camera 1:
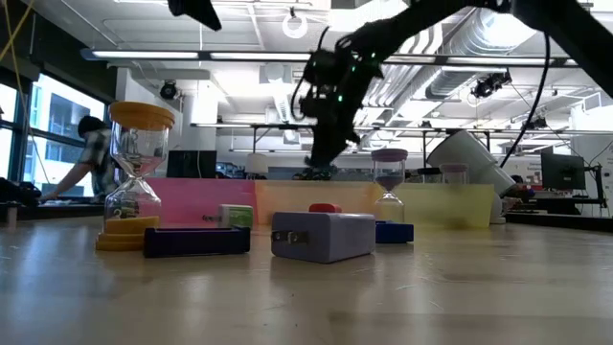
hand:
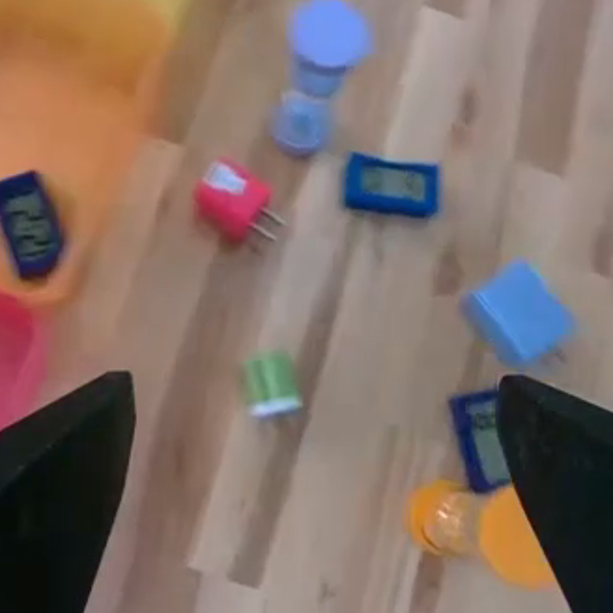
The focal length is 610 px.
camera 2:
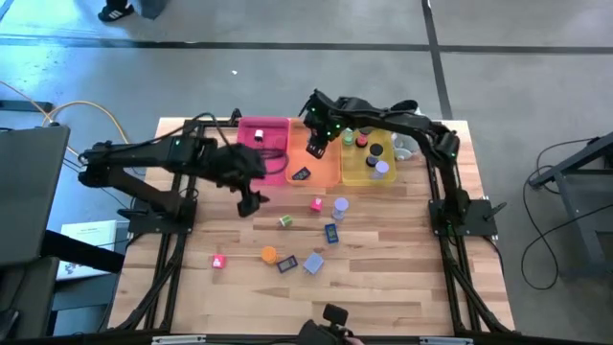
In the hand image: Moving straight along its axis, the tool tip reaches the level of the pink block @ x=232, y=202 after 10.6 inches.
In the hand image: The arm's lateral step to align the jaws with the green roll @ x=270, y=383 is 0.2 inches to the left.
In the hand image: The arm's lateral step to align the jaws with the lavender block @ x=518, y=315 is 5.9 inches to the right.
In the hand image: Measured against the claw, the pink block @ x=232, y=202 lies left.
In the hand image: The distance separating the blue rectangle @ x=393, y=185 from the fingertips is 12.6 inches.
